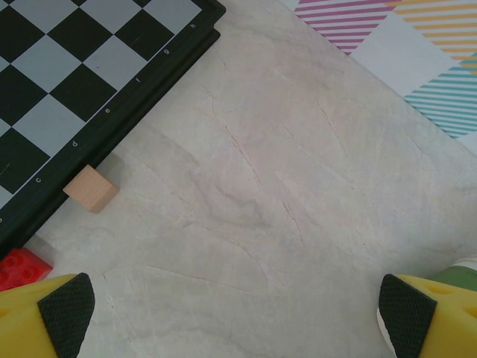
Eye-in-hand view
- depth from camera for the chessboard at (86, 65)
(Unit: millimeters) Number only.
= 258
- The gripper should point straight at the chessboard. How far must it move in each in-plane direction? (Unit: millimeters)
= 131 left / 51 up
